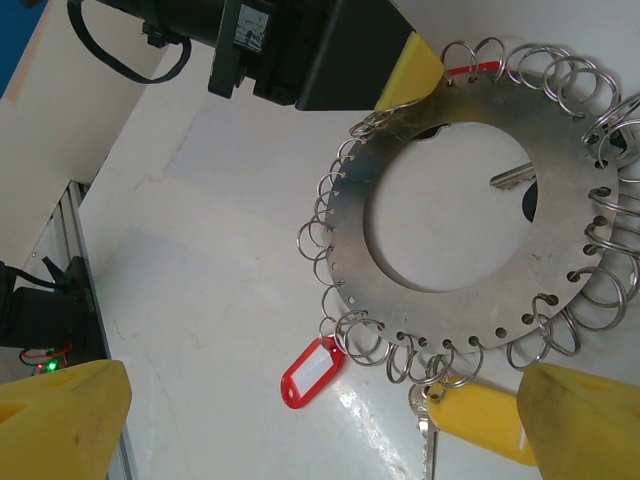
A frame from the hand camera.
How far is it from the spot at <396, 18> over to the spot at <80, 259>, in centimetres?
49.7
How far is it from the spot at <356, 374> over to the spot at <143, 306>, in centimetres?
24.6
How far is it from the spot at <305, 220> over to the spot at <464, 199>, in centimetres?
10.4
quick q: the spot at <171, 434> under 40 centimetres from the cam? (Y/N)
Y
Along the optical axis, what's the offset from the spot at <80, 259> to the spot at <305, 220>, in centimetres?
-24.6
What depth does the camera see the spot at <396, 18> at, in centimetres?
15.5
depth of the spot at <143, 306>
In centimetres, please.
36.4
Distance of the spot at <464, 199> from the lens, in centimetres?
18.8
